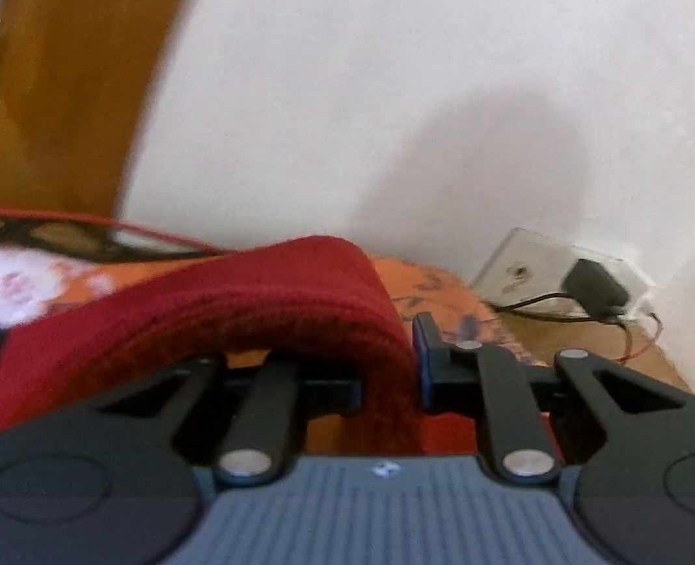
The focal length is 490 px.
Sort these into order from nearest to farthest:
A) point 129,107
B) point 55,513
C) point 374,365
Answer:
point 55,513 < point 374,365 < point 129,107

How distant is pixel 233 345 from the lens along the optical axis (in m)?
0.099

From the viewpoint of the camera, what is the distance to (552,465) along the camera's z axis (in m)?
0.061

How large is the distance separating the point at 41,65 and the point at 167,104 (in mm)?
83

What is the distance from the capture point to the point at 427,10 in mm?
266

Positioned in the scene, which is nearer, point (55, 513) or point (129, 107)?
point (55, 513)

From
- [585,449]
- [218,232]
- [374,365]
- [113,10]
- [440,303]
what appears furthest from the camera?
[440,303]

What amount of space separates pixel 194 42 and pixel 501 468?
0.862 feet

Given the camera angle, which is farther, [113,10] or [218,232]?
[218,232]

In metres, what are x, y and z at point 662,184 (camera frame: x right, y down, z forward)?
(0.372, -0.105, 0.477)

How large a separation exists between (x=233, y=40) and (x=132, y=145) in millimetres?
87

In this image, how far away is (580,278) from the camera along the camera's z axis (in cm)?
49.3

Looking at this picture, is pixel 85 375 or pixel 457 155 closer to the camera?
pixel 85 375

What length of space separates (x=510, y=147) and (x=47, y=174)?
0.343 meters

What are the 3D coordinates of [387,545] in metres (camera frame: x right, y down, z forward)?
(0.004, 0.031, 0.050)

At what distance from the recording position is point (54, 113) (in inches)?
8.88

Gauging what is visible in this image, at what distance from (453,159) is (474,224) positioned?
0.079 metres

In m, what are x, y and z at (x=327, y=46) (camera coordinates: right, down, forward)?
(-0.014, -0.141, 0.267)

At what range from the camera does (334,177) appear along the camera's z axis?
1.103 feet

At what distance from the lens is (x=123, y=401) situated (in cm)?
7.9

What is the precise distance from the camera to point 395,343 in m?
0.105

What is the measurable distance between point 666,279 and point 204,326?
0.772m

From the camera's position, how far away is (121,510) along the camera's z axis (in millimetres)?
53
